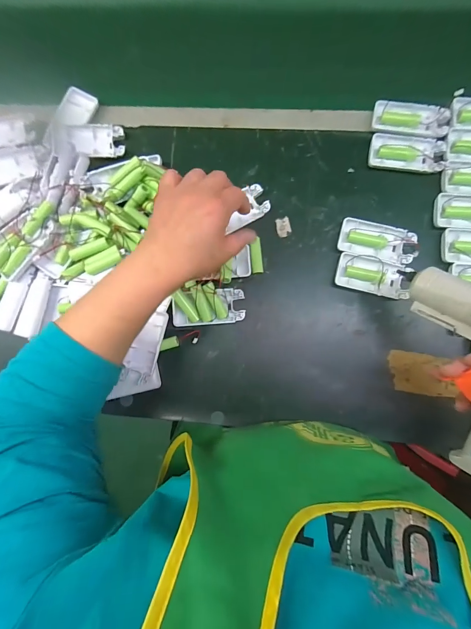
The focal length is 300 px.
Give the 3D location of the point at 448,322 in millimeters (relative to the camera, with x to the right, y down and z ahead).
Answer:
(210, 8, 299)

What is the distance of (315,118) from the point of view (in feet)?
1.418

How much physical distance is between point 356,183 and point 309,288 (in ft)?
0.538

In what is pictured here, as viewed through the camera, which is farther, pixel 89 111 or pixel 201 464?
pixel 89 111

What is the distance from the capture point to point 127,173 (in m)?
0.393

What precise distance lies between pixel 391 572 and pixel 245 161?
18.27 inches

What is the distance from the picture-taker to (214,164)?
438mm

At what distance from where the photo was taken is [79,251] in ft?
1.266

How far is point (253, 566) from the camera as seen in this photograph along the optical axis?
173 millimetres

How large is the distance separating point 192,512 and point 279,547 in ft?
0.206

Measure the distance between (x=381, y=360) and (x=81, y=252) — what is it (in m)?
0.407

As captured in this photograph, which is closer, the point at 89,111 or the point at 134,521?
the point at 134,521

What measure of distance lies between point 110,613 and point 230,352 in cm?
27.8

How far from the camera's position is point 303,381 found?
15.35 inches

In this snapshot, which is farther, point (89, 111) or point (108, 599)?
point (89, 111)

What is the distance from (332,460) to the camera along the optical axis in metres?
0.281

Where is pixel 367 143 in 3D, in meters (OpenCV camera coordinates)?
(0.182, -0.236, 0.420)

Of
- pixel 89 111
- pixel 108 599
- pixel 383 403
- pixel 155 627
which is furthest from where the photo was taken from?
pixel 89 111

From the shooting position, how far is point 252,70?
53.8 cm

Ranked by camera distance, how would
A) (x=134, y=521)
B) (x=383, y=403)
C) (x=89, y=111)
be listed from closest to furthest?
(x=134, y=521)
(x=383, y=403)
(x=89, y=111)

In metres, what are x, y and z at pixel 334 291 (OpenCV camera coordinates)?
(0.132, -0.030, 0.404)

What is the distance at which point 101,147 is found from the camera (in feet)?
1.417

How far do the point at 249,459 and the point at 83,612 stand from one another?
143mm
